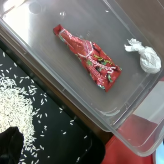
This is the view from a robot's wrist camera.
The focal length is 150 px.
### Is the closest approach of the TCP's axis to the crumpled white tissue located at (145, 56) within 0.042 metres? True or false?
false

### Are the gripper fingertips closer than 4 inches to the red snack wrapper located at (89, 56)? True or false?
false

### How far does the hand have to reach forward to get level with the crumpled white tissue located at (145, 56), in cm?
19.7 centimetres

